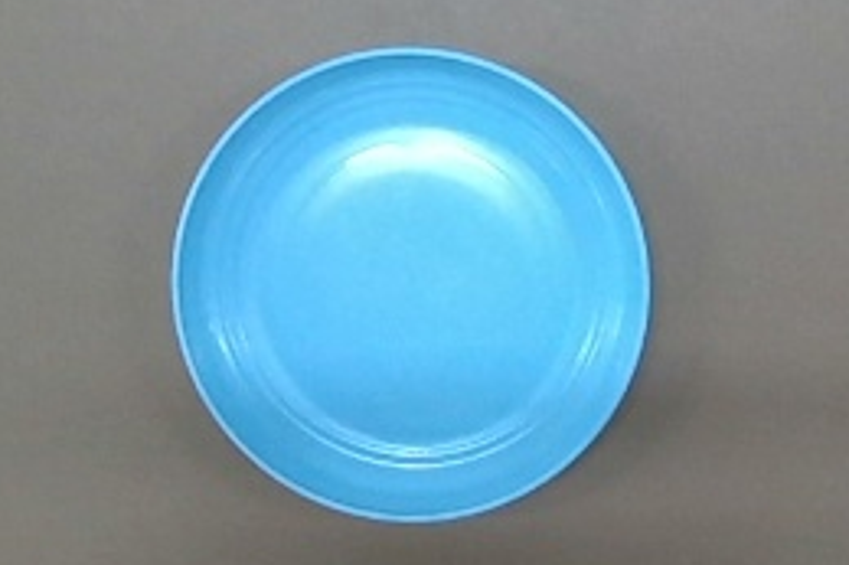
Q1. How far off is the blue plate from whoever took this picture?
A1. The blue plate sits about 0.541 metres away.

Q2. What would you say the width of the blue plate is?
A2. Best guess: 0.196 metres.

